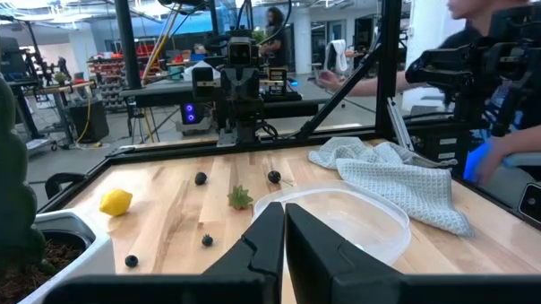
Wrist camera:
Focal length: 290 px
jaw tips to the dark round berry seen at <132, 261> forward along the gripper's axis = 29.6cm.
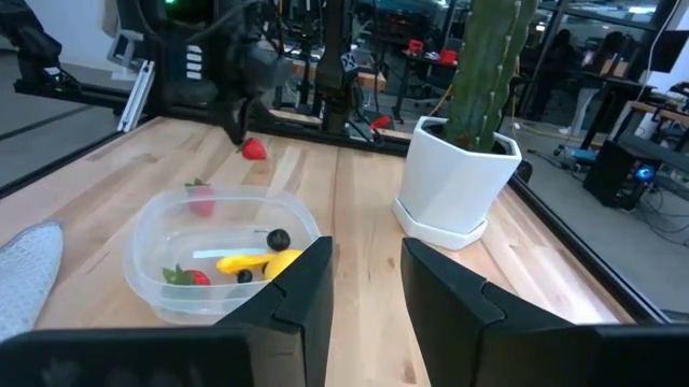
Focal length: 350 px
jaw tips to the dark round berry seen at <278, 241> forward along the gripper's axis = 24.0cm.
